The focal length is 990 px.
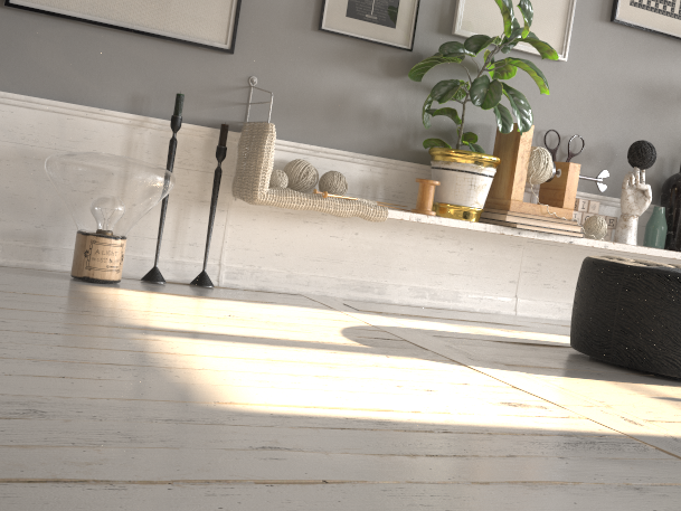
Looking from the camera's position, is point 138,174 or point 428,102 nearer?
point 138,174

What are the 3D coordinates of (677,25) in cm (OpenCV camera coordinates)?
(160, -110, 458)

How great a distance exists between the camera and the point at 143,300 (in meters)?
3.16

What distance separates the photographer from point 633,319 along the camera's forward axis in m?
3.03

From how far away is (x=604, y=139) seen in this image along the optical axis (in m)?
4.52

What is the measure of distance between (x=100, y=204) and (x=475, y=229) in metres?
1.48

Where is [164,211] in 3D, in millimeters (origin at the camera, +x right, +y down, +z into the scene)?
(-633, -159, 3663)

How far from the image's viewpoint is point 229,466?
1468 mm

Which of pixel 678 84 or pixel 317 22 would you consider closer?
pixel 317 22

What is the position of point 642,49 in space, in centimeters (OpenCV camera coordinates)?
(142, -97, 454)

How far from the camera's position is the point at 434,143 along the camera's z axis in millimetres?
4050

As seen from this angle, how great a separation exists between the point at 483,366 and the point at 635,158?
200cm

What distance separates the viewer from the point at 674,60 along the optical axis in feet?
15.2

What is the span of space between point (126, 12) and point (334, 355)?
171cm

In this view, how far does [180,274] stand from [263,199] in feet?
1.58

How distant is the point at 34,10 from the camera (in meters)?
3.52

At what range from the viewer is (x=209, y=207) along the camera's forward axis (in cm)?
386

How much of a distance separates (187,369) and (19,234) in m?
1.69

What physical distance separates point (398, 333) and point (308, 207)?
2.33 feet

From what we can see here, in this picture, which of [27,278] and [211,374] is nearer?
[211,374]

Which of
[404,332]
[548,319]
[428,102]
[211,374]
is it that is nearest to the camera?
[211,374]

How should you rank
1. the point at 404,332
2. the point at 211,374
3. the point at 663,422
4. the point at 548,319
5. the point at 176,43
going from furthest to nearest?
the point at 548,319 → the point at 176,43 → the point at 404,332 → the point at 663,422 → the point at 211,374

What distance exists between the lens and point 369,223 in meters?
4.12
